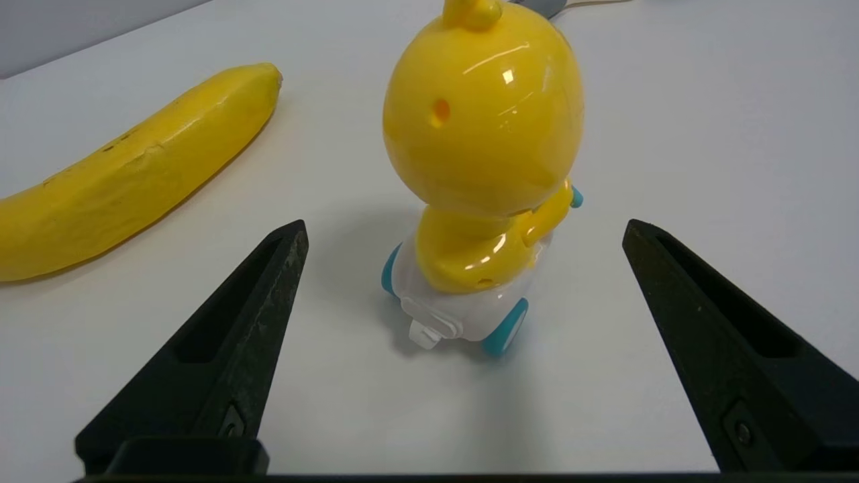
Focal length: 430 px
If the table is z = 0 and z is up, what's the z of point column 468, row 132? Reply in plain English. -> Relative to the table, the height of point column 468, row 132 is 10.3 cm.
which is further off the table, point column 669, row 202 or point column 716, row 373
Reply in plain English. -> Of point column 669, row 202 and point column 716, row 373, point column 716, row 373 is higher.
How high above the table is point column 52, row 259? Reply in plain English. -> Measured up from the table, point column 52, row 259 is at 1.6 cm.
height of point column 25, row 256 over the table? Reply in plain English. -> Measured up from the table, point column 25, row 256 is at 2.3 cm.
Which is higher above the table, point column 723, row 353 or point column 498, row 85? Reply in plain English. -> The one that's higher is point column 498, row 85.
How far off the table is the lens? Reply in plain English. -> The lens's height over the table is 17.3 cm.
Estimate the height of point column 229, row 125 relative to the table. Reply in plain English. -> Relative to the table, the height of point column 229, row 125 is 2.3 cm.
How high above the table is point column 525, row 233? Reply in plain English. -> Measured up from the table, point column 525, row 233 is at 4.8 cm.
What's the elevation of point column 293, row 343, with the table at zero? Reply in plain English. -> Point column 293, row 343 is 0.0 cm above the table.
